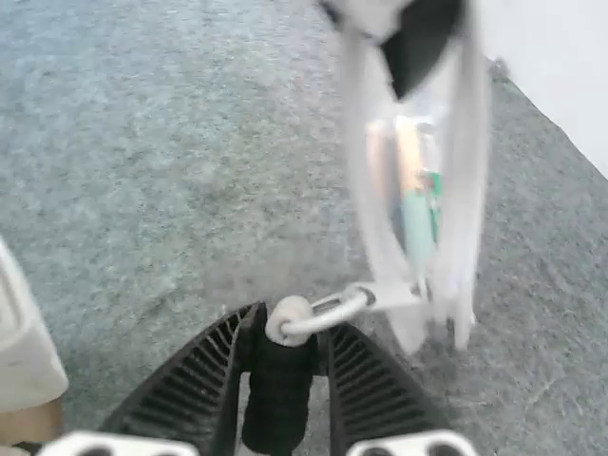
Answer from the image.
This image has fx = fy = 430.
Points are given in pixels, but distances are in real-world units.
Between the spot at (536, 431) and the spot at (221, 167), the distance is 259 millimetres.
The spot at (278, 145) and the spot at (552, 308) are 230 millimetres apart.
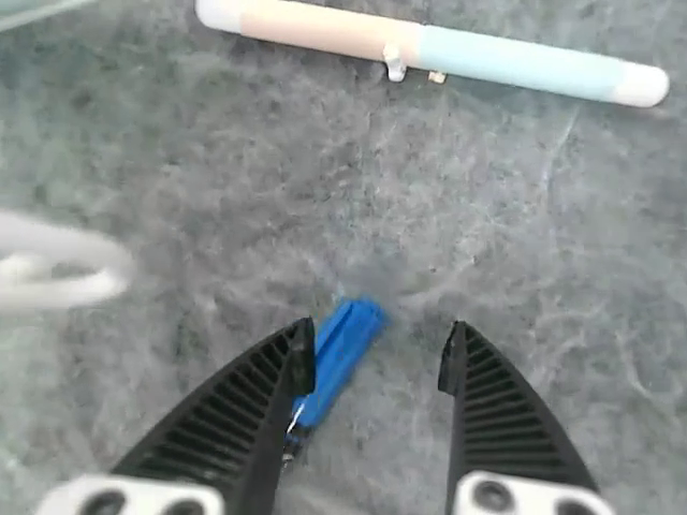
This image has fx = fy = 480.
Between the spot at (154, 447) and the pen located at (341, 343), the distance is 67 millimetres.
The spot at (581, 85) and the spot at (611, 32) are 22 millimetres apart.
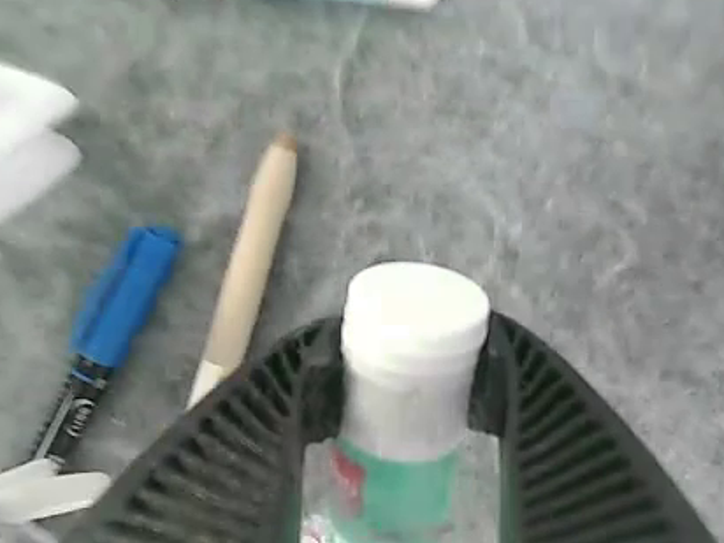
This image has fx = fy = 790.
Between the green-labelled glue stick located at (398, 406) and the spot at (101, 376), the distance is 140 millimetres.
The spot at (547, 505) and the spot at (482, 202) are 147 millimetres apart.
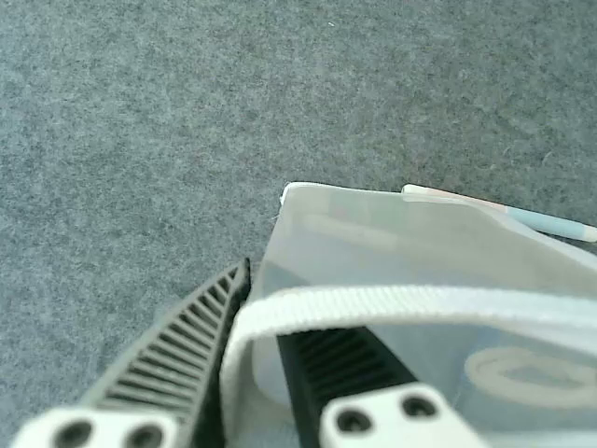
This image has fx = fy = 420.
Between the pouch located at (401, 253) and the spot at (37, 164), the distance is 249 millimetres.
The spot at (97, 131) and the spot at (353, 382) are 274 millimetres apart.
